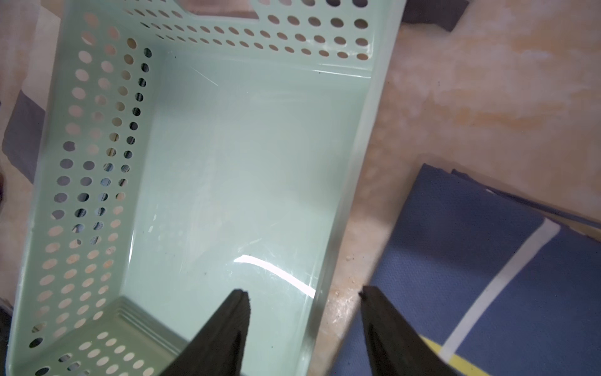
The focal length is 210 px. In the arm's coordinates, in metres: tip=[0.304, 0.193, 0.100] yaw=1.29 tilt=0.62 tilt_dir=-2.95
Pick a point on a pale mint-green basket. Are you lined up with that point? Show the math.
Pale mint-green basket: pixel (209, 120)
Going straight down, the gripper lands at: (306, 299)
Gap right in the picture ≈ -0.116 m
Gap up in the picture ≈ 0.117 m
Picture right, in the arm's axes = (cos(yaw), sin(yaw)) = (cos(1.29), sin(1.29)) = (0.277, 0.961)
Picture up, in the arm's axes = (-sin(yaw), cos(yaw)) = (-0.961, 0.277)
Move = gap right × picture right + gap up × picture up = -0.116 × (0.277, 0.961) + 0.117 × (-0.961, 0.277) = (-0.145, -0.079) m
New position = tip + move = (0.304, 0.193) + (-0.145, -0.079) = (0.159, 0.114) m
Distance to move = √((-0.145)² + (-0.079)²) = 0.165 m
Lined up (within 0.02 m)? 0.165 ≥ 0.02, so no
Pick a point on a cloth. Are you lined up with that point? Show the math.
Cloth: pixel (468, 239)
Going straight down, the gripper lands at: (306, 299)
Gap right in the picture ≈ 0.093 m
Gap up in the picture ≈ 0.022 m
Picture right, in the arm's axes = (cos(yaw), sin(yaw)) = (cos(1.29), sin(1.29)) = (0.277, 0.961)
Picture up, in the arm's axes = (-sin(yaw), cos(yaw)) = (-0.961, 0.277)
Move = gap right × picture right + gap up × picture up = 0.093 × (0.277, 0.961) + 0.022 × (-0.961, 0.277) = (0.005, 0.095) m
New position = tip + move = (0.304, 0.193) + (0.005, 0.095) = (0.309, 0.288) m
Distance to move = √(0.005² + 0.095²) = 0.095 m
Lined up (within 0.02 m)? 0.095 ≥ 0.02, so no
